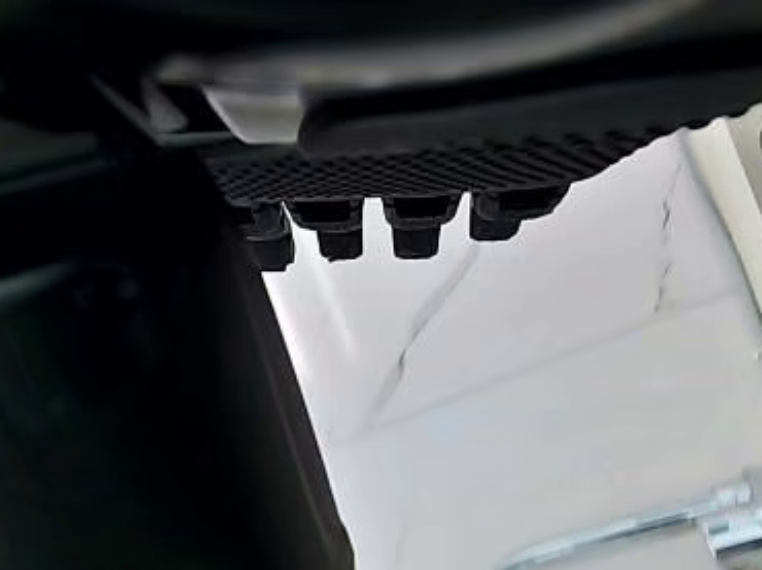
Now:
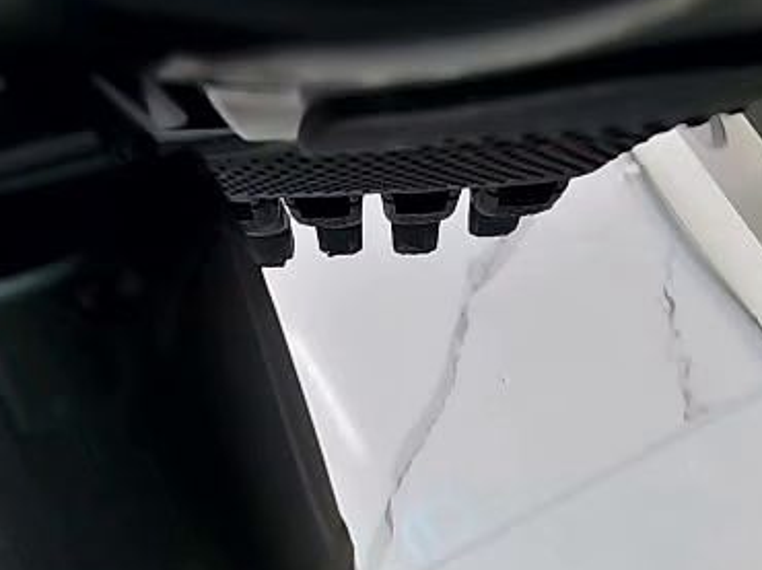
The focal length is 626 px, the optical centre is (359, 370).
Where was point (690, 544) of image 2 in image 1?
[637, 407]
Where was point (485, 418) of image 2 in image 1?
[497, 287]
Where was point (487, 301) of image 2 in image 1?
hidden
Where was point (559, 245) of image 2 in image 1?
hidden
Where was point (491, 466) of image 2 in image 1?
[494, 326]
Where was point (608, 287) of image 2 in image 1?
[620, 192]
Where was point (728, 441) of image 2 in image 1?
[684, 331]
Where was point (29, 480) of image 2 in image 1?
on the gripper
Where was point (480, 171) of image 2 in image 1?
on the gripper
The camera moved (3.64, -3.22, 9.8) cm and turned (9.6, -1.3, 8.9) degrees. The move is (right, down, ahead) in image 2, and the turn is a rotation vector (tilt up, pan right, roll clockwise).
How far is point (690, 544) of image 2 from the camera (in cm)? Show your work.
Match in image 1: (637, 407)
Lens distortion: small
Without the rotation = (637, 407) rotated by (-9.6, 1.3, -8.9) degrees = (670, 468)
Shift in y = 468 - 544 = -76 px
Pixels from centre = 468 - 370 = 98 px
Depth = (focal length * move down - pixels from centre * move ahead) / shift = (626 * (-3.22) - 98 * 9.8) / (-76) = (-2015.72 - 960.4) / (-76) = -2976.12 / (-76) = 39.2 cm
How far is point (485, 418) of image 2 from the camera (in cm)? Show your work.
Match in image 1: (497, 287)
Lens distortion: small
Without the rotation = (497, 287) rotated by (-9.6, 1.3, -8.9) degrees = (504, 371)
Shift in y = 371 - 418 = -47 px
Pixels from centre = 371 - 370 = 1 px
Depth = (focal length * move down - pixels from centre * move ahead) / shift = (626 * (-3.22) - 1 * 9.8) / (-47) = (-2015.72 - 9.8) / (-47) = -2025.52 / (-47) = 43.1 cm
